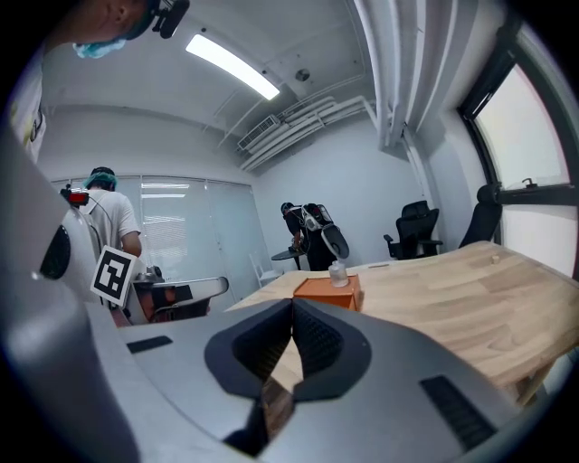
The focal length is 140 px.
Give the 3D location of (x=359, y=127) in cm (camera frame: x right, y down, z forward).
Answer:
(120.1, -181.7, 192.2)

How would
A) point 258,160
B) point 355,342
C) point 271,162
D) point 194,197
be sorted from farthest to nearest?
point 271,162 → point 258,160 → point 194,197 → point 355,342

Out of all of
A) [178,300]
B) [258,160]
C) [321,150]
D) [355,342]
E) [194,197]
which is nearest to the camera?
[355,342]

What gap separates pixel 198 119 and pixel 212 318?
120.13 inches

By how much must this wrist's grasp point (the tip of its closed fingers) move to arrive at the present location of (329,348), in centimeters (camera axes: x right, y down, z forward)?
(3.2, 2.3, -3.7)

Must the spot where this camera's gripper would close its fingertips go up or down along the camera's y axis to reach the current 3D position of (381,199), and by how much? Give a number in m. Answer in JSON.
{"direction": "up", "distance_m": 0.558}

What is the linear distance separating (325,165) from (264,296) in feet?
7.871

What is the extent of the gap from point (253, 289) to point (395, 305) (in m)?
2.584

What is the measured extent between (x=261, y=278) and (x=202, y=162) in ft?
7.888

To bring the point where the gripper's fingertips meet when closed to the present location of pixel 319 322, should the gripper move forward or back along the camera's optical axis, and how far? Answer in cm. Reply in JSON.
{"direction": "back", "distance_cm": 2.8}

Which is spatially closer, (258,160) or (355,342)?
(355,342)

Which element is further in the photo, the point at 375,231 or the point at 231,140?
the point at 231,140

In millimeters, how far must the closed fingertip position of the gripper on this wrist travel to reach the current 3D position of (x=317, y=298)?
427

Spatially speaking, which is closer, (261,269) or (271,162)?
(261,269)

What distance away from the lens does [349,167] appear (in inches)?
83.75

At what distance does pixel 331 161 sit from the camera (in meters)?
2.274

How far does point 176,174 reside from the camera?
5.761ft

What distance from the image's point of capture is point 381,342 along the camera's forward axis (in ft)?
0.205

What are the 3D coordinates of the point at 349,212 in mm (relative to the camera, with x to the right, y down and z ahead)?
(998, -308, 2225)

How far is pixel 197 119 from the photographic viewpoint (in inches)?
67.60

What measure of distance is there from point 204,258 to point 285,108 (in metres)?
3.116

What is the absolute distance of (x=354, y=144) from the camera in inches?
79.72

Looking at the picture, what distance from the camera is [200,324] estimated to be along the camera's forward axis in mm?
73

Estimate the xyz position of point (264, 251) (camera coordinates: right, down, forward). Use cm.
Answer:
(-59.6, 46.8, 298.7)

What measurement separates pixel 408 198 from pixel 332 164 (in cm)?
140.1

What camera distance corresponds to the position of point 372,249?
82.40 inches

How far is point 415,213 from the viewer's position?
43.80 inches
